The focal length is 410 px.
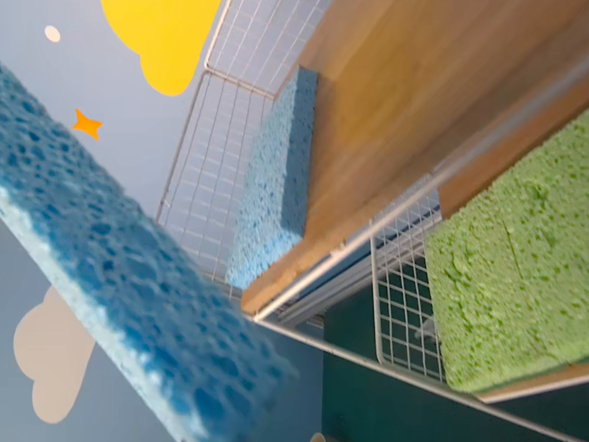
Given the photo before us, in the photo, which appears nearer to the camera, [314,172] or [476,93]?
[476,93]

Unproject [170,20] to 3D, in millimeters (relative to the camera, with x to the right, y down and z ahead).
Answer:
(-143, -217, 436)

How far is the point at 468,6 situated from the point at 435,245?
0.752 feet

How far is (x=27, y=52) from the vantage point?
1.544ft

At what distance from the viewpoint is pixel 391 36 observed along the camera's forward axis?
0.621ft

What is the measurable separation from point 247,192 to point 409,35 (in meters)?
0.132

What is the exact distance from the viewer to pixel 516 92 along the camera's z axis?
0.400 ft

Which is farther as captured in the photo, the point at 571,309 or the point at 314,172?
the point at 571,309

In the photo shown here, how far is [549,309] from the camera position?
256mm

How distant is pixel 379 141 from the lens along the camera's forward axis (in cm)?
16.9

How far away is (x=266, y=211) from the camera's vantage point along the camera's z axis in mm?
223

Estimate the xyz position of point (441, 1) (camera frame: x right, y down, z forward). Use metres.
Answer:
(0.052, -0.077, 0.162)

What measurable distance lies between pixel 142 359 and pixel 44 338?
2.815 feet

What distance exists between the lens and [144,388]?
76mm

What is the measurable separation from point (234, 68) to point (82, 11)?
0.193 metres

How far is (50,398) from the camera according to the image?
28.34 inches

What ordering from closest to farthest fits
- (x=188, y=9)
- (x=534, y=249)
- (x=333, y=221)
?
(x=333, y=221) < (x=534, y=249) < (x=188, y=9)

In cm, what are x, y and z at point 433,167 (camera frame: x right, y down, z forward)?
(4.3, -1.7, 14.5)

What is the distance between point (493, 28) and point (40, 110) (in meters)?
0.129

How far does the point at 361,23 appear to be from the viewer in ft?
0.743

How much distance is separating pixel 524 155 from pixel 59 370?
82.3 centimetres

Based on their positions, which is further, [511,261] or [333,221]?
[511,261]

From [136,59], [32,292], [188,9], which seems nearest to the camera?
[188,9]
